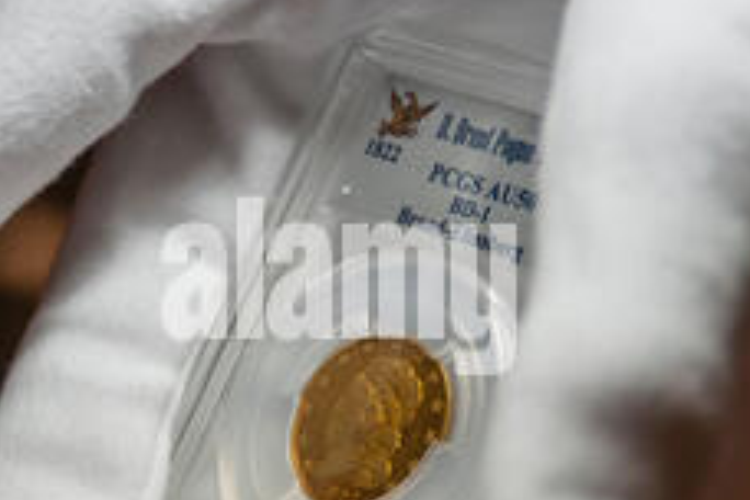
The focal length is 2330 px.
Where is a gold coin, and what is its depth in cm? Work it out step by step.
Pixel: (366, 422)
Edge pixels: (310, 498), (422, 347)
Size in the image = √((422 - 310)² + (498 - 347)²) = 188 px
Real size ≈ 2.4 cm
Depth = focal length · real size / size in the image = 2330 · 2.4 / 188 = 29.7 cm
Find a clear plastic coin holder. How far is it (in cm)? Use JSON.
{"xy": [360, 347], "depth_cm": 30.4}
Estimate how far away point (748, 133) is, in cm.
24.5
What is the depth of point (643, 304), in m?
0.242
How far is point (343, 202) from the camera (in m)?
0.313
